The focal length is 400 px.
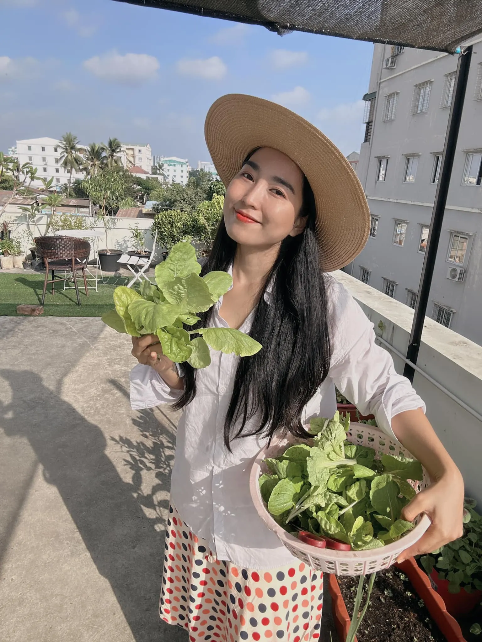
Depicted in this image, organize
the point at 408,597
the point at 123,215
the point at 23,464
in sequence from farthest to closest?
the point at 123,215 → the point at 23,464 → the point at 408,597

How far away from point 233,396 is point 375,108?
1650 centimetres

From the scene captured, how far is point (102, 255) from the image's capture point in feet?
28.7

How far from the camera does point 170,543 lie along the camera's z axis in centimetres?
124

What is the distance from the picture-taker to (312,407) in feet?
3.53

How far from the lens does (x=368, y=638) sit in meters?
1.40

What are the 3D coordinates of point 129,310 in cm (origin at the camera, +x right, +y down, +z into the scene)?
(-21, -2, 76)

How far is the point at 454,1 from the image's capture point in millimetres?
1289

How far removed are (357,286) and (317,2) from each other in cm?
210

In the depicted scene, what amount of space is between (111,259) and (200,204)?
226 centimetres

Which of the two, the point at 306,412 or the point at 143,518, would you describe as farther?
the point at 143,518

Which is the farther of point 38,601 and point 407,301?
point 407,301

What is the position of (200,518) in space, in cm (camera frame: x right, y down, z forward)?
(-11, 53, 109)

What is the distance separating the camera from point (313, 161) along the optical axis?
97 cm

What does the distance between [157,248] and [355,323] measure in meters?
9.09

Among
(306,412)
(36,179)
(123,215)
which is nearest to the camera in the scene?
(306,412)

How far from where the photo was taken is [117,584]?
1739 millimetres

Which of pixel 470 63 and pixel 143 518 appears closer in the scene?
pixel 470 63

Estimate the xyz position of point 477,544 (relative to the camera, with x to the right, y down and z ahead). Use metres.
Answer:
(0.90, 0.85, 1.54)

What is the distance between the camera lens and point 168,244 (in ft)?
29.8

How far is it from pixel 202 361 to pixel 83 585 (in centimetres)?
154

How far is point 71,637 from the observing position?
1.52 metres

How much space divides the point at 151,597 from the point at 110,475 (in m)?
0.82
